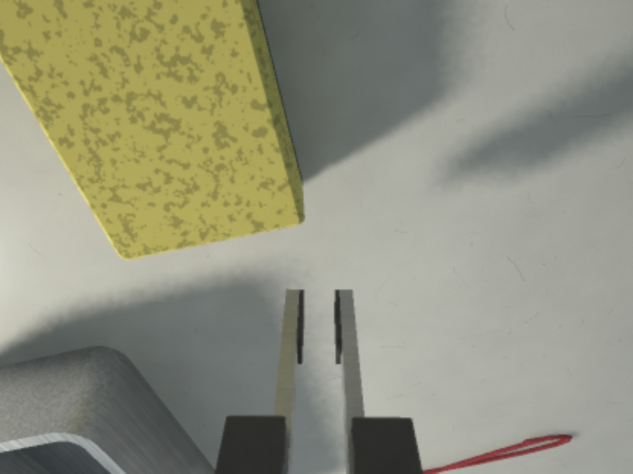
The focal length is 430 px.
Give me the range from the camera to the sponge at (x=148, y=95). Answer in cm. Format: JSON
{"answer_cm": 11.8}
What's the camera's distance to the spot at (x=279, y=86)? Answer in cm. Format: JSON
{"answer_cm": 14.8}
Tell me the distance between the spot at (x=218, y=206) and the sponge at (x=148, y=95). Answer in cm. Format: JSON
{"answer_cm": 3.8}
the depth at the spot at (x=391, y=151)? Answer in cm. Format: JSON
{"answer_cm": 16.3}
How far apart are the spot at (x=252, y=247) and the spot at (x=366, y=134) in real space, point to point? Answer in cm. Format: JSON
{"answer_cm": 6.7}
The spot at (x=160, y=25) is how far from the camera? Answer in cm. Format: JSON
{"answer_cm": 10.9}
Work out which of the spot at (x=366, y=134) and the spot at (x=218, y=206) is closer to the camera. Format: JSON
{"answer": "spot at (x=218, y=206)"}
